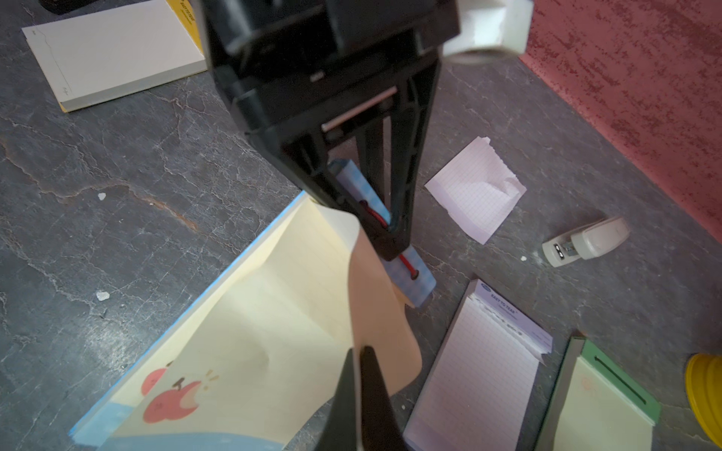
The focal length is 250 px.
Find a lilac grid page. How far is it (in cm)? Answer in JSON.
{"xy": [470, 409], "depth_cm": 22.1}
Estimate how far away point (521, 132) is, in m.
0.361
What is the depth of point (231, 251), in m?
0.224
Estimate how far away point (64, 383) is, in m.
0.174
